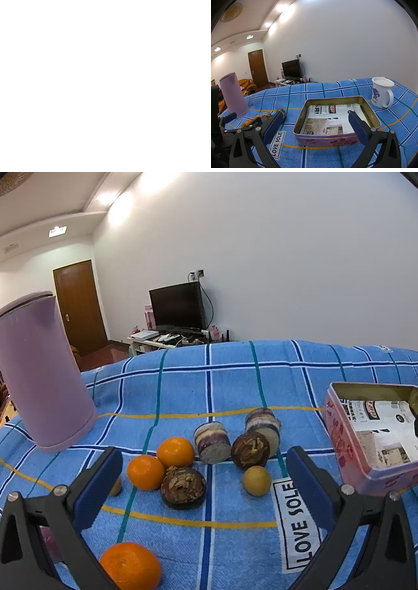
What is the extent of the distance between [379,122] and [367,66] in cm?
111.3

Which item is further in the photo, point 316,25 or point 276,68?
point 276,68

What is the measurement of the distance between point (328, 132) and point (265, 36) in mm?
4573

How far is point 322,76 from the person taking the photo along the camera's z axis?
156.0 centimetres

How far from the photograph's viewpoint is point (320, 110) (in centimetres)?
27.6

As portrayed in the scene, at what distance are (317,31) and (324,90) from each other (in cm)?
142.0

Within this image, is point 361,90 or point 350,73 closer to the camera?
point 361,90

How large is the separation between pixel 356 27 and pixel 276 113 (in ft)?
4.434

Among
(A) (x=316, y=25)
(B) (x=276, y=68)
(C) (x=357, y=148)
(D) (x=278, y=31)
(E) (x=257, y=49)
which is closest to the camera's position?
(C) (x=357, y=148)

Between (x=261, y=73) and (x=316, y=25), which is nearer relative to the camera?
(x=316, y=25)

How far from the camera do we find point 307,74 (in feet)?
5.938

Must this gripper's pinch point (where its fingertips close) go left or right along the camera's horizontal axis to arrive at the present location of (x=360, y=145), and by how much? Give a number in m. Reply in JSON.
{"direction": "right", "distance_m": 0.103}

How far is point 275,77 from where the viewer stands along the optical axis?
10.288ft

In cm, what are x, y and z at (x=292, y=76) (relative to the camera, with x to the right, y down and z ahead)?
(-58.5, -33.1, 197.2)

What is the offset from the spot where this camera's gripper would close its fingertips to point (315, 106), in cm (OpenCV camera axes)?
(-0.1, 2.7, 15.7)

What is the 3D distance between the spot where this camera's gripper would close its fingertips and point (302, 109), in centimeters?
10.5

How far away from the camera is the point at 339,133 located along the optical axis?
6.99 inches

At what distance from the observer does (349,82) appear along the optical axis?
351 millimetres

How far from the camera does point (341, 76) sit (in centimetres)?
130.7

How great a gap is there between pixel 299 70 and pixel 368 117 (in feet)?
5.596

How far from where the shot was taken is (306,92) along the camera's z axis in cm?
35.0

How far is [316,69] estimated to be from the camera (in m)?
1.596

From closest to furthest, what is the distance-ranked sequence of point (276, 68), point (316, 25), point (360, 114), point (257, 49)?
point (360, 114)
point (316, 25)
point (276, 68)
point (257, 49)

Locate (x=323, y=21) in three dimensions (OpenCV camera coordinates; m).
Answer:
(0.154, -1.231, 1.052)

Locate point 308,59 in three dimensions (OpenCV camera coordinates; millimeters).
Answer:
(-147, -646, 1627)

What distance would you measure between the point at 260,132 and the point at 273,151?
14.4cm

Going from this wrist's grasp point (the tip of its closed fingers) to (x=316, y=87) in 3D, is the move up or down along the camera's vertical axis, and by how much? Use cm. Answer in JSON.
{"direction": "up", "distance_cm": 4.5}
